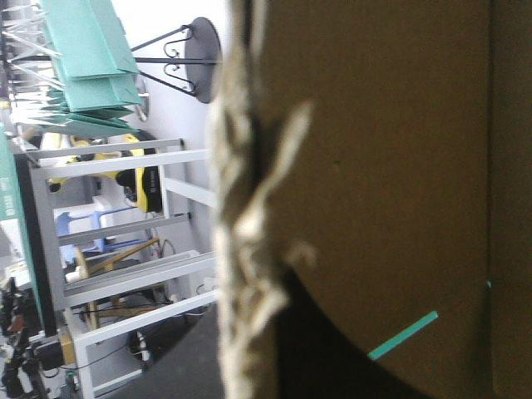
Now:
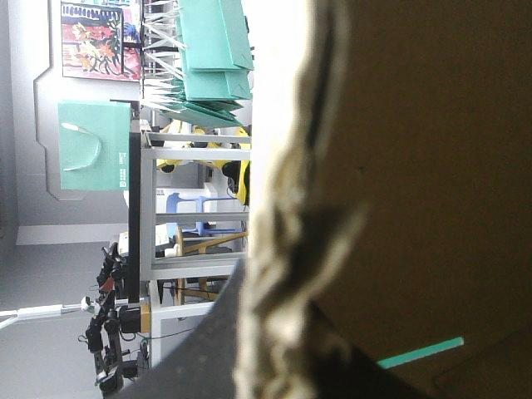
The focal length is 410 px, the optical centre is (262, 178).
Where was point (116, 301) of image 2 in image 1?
[30, 338]
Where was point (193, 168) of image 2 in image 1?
[78, 183]
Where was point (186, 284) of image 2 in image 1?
[98, 306]
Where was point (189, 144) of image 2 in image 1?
[75, 158]
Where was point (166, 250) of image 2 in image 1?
[68, 275]
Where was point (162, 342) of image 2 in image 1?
[91, 369]
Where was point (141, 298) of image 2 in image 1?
[58, 329]
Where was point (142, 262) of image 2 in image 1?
[53, 290]
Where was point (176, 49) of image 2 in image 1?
[48, 58]
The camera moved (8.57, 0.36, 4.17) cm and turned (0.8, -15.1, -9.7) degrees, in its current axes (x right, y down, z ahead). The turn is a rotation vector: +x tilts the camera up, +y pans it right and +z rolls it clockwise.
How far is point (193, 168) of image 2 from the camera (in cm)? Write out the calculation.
Match in image 1: (78, 183)
Lens distortion: small
Without the rotation = (78, 183) rotated by (-0.8, 15.1, 9.7) degrees = (197, 168)
Parallax in x = 197 - 193 = 4 px, too small to triangulate
Estimated depth ≈ 585.3 cm
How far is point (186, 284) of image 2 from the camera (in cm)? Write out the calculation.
Match in image 1: (98, 306)
Lens distortion: small
Without the rotation = (98, 306) rotated by (-0.8, 15.1, 9.7) degrees = (195, 284)
Parallax in x = 195 - 186 = 9 px, too small to triangulate
Estimated depth ≈ 380.8 cm
